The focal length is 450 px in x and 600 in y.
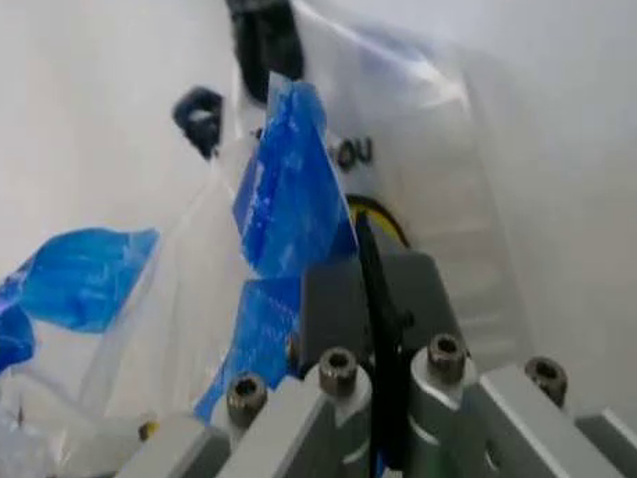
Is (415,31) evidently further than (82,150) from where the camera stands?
No

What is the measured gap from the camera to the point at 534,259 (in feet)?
1.255

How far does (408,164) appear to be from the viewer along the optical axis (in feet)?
1.214

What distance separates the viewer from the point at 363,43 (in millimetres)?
352

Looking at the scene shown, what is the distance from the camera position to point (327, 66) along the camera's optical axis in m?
0.372

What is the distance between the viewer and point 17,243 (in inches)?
24.85

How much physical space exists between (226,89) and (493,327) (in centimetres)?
29.6

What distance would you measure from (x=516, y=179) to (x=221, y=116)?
271mm

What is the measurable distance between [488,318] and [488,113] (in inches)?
5.32

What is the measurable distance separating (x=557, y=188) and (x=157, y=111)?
37.9 cm

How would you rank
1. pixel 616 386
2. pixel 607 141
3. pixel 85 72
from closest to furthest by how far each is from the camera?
pixel 607 141
pixel 616 386
pixel 85 72

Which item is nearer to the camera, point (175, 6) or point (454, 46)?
point (454, 46)

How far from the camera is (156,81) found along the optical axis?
1.497 feet

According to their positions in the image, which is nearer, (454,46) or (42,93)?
(454,46)

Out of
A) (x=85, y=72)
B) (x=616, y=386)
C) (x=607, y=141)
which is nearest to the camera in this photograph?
(x=607, y=141)

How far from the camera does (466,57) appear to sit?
34.9cm

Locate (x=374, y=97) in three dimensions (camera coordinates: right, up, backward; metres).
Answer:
(0.044, 0.084, -0.361)

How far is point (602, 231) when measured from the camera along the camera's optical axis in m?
0.357

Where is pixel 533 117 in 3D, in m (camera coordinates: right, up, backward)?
(0.164, 0.070, -0.347)

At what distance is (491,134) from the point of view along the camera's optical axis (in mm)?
361

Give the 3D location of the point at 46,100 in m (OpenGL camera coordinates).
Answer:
(-0.317, 0.121, -0.518)

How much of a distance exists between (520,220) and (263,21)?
0.245 metres

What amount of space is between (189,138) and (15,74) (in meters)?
0.237
